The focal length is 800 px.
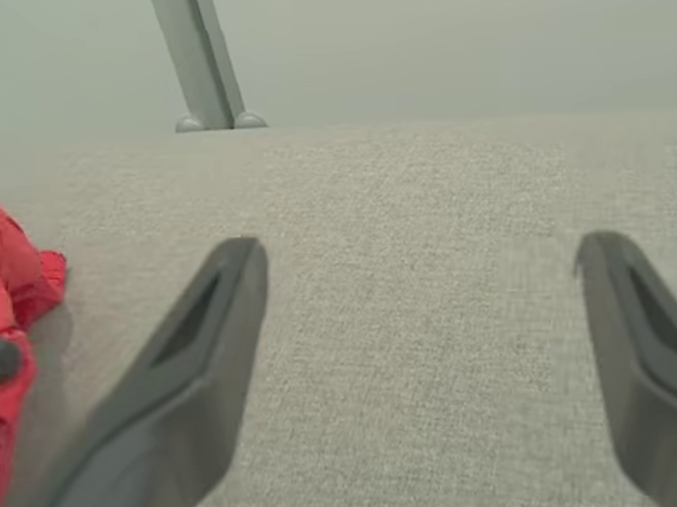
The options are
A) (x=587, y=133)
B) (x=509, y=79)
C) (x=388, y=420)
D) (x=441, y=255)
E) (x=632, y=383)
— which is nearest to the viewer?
(x=632, y=383)

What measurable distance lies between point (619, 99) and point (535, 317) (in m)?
0.492

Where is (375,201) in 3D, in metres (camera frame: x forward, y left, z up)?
(0.368, -0.017, 0.024)

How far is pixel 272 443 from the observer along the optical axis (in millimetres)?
254

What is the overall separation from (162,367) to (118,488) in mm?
15

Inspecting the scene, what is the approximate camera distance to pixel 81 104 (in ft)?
3.032

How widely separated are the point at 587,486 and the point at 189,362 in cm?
16.2

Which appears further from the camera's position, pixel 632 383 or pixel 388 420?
pixel 388 420

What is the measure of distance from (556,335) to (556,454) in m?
0.050

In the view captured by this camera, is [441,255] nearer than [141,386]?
No

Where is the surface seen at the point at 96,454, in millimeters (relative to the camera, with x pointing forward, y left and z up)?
(76, 22, -18)

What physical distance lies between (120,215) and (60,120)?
0.592 metres

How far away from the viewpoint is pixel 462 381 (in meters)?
0.255

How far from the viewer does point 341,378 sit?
269 mm

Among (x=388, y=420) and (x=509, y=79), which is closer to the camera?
(x=388, y=420)

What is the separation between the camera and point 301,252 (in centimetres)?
34.1

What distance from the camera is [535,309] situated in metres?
0.276

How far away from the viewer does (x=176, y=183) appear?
1.426ft

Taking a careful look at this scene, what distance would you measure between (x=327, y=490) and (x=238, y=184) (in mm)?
215

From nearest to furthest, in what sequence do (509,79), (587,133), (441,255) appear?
(441,255)
(587,133)
(509,79)

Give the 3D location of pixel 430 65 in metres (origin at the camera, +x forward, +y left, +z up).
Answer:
(0.750, -0.088, 0.180)

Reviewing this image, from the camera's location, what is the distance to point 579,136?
38.7 cm

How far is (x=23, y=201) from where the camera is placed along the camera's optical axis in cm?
46.1
